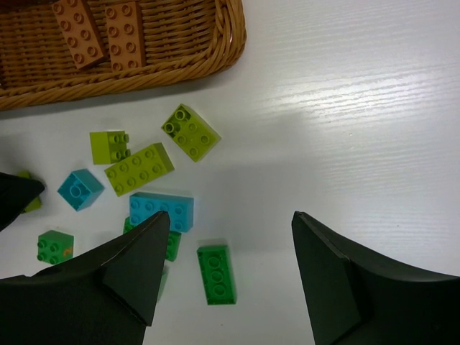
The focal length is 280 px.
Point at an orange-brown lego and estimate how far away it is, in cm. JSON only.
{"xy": [74, 16], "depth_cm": 26.1}
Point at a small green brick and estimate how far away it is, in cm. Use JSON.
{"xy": [54, 244], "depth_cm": 31.6}
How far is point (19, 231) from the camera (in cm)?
34.7
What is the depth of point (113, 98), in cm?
29.0
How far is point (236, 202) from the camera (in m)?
0.29
